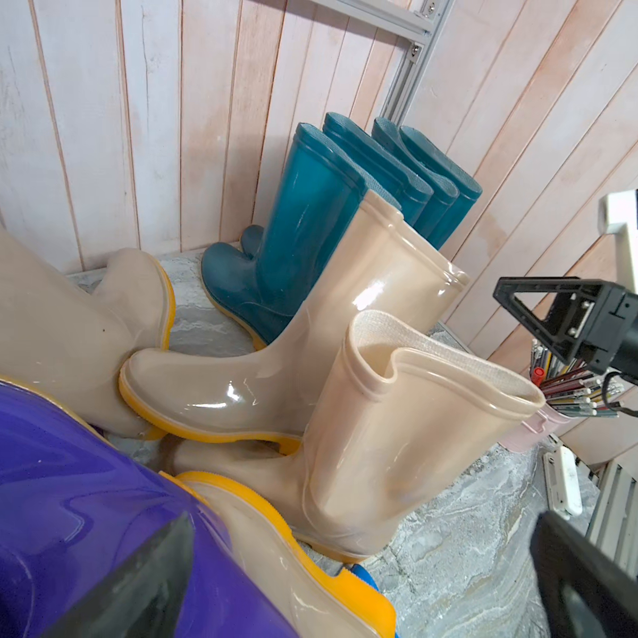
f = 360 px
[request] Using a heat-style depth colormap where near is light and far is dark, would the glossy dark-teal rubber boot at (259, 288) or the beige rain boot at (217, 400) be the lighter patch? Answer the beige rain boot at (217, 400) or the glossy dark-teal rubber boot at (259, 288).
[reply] the beige rain boot
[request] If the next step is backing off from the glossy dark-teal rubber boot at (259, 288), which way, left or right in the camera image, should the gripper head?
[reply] right
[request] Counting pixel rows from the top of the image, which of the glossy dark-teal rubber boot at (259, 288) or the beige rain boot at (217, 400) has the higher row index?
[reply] the beige rain boot
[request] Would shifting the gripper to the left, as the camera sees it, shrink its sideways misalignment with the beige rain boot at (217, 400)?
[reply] yes
